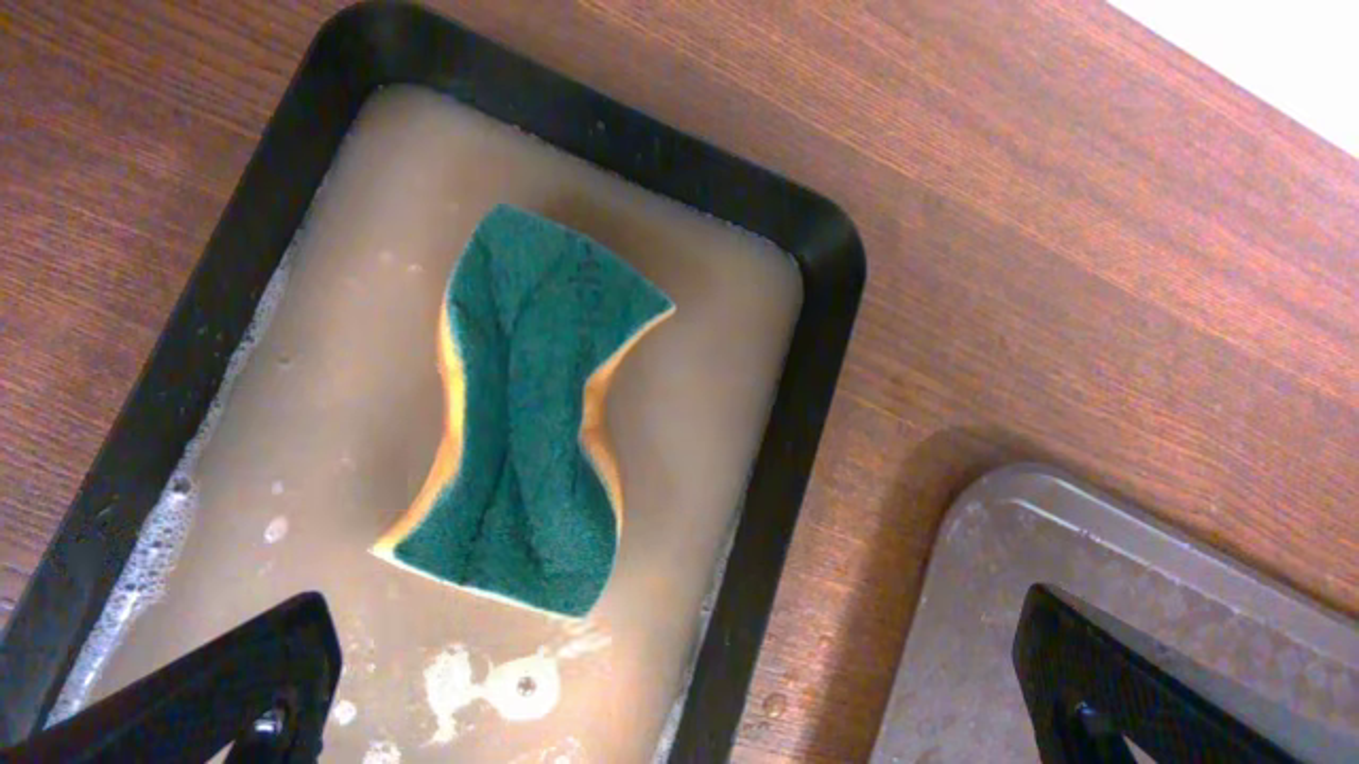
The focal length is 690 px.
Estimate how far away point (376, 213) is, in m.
0.235
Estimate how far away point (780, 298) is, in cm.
27.1
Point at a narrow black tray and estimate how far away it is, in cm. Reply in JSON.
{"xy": [385, 43], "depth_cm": 21.9}
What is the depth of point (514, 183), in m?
0.250
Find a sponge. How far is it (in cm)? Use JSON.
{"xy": [506, 529], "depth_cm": 20.5}
